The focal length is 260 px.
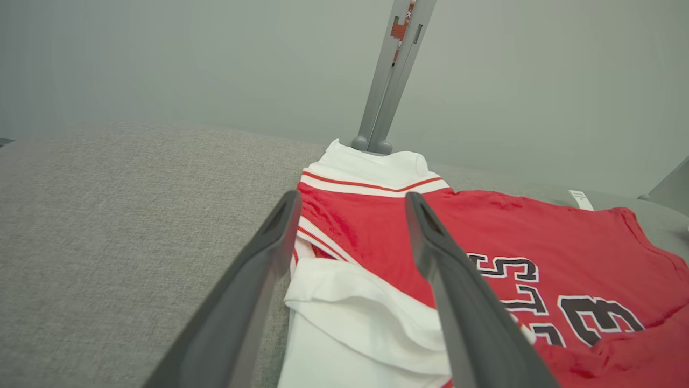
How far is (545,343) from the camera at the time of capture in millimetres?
167

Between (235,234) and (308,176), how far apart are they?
81mm

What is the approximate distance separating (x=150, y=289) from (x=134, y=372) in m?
0.043

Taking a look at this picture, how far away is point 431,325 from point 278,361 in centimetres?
8.8

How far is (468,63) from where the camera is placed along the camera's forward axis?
0.559 metres

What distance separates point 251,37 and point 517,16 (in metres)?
0.527

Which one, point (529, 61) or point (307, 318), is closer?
point (307, 318)

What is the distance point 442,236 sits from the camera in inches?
3.26

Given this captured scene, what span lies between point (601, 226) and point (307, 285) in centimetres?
36.4

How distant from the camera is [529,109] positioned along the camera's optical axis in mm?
628

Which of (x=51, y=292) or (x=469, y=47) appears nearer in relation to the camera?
(x=51, y=292)

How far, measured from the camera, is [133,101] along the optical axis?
57.0 cm

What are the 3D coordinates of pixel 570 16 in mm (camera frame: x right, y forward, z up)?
(461, 508, 343)

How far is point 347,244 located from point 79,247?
0.569 ft

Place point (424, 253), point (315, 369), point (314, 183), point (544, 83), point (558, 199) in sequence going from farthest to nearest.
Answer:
point (544, 83) > point (558, 199) > point (314, 183) > point (315, 369) > point (424, 253)

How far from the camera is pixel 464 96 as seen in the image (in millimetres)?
603

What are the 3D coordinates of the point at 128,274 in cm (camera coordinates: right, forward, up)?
(-12.8, 15.2, -5.3)

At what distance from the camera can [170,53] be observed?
20.37 inches

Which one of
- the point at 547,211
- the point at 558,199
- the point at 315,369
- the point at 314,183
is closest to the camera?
the point at 315,369

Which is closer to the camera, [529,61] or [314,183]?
[314,183]

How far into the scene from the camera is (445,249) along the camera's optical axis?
78mm

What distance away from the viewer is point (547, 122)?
0.652 meters

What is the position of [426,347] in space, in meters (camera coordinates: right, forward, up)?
(0.044, 0.137, -0.086)
